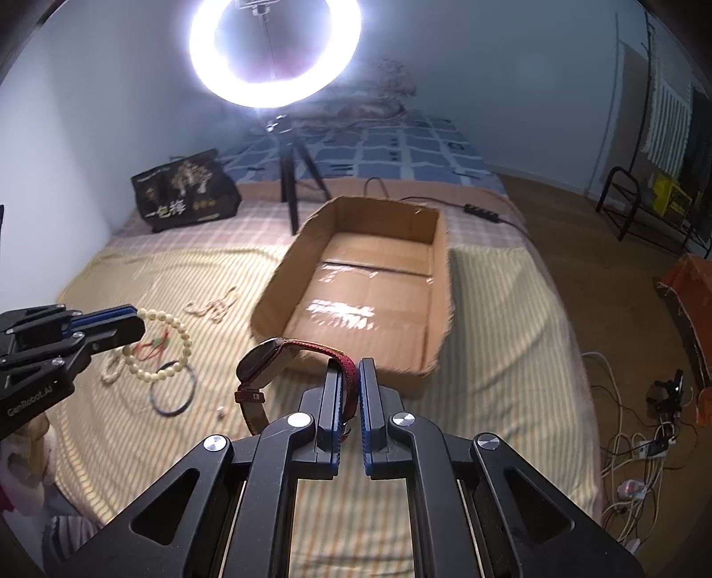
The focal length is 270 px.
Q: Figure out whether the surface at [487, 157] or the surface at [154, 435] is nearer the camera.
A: surface at [154, 435]
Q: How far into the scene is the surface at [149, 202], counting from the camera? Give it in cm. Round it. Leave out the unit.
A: 45
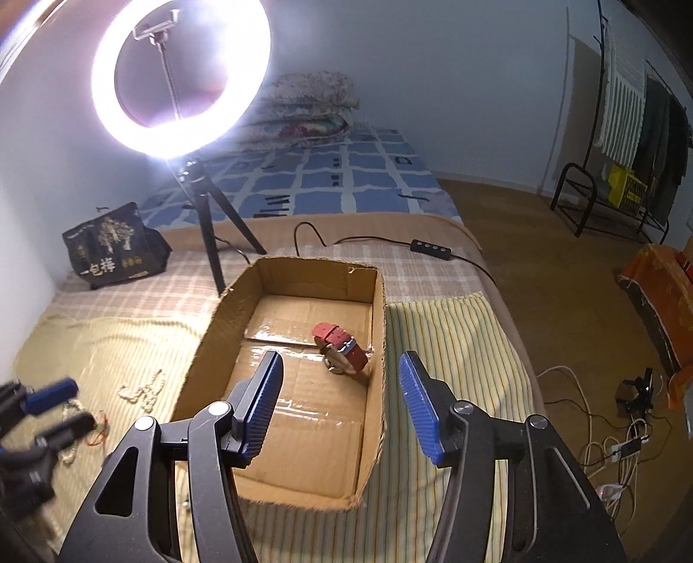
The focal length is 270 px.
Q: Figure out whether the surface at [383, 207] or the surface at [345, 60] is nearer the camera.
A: surface at [383, 207]
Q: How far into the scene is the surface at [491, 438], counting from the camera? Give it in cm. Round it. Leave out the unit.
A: 6
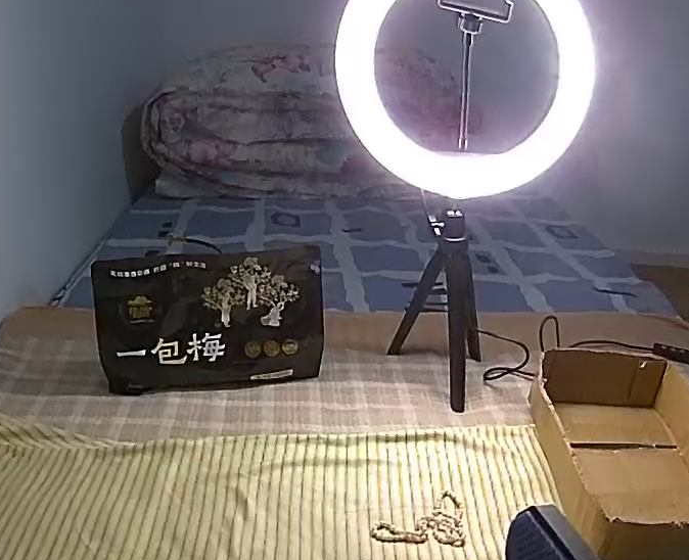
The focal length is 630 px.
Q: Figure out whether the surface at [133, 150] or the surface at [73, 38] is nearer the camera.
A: surface at [73, 38]
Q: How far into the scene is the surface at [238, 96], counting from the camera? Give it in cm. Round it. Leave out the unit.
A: 128
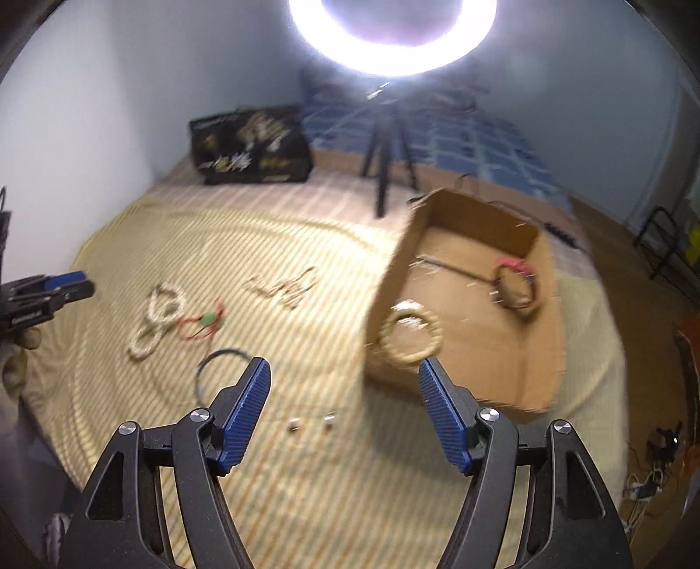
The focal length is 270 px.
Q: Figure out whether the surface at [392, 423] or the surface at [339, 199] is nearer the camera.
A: surface at [392, 423]
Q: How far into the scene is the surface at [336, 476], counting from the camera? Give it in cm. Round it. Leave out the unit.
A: 18
